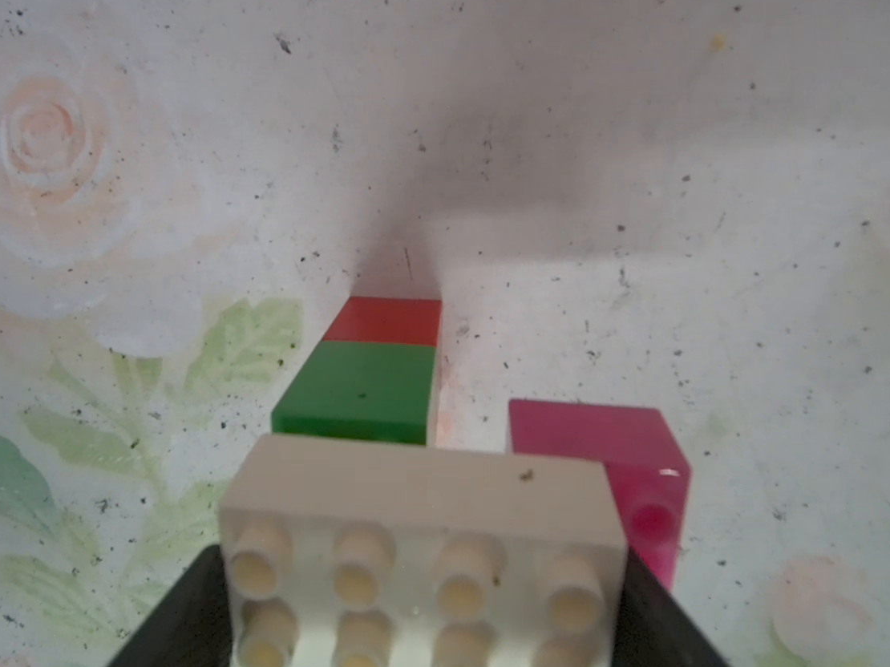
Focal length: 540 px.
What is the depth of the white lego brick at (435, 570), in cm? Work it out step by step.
Real size ≈ 6.2 cm
Opposite edges: (221, 544), (619, 593)
Apparent size = √((619 − 221)² + (593 − 544)²) = 401 px
Distance from the camera = focal length × real size / apparent size = 540 × 6.2 / 401 = 8.3 cm
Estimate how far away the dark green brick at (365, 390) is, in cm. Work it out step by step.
Real size ≈ 3.5 cm
Opposite edges: (290, 385), (432, 396)
Apparent size = √((432 − 290)² + (396 − 385)²) = 142 px
Distance from the camera = focal length × real size / apparent size = 540 × 3.5 / 142 = 13.3 cm
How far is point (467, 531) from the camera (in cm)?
8.1
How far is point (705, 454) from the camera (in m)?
0.185
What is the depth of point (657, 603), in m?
0.076
